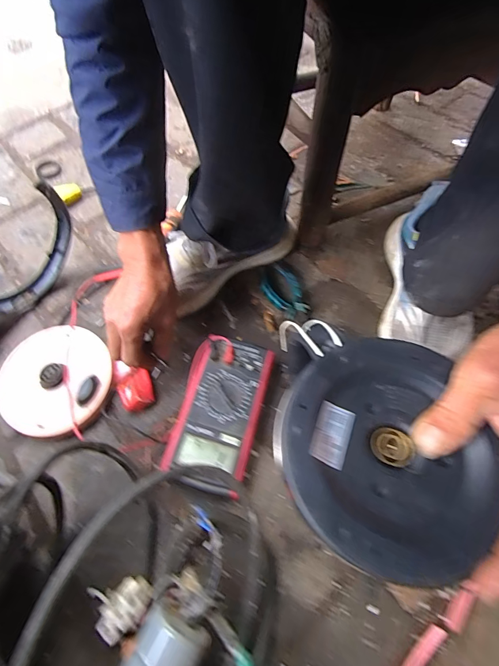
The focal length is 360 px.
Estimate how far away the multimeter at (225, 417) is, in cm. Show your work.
Edges: (236, 340), (204, 465)
Actual size ≈ 15.6 cm
Size in pixels = √((236 - 204)² + (465 - 340)²) = 129 px
Depth = focal length × actual size / size in pixels = 360 × 15.6 / 129 = 43.5 cm
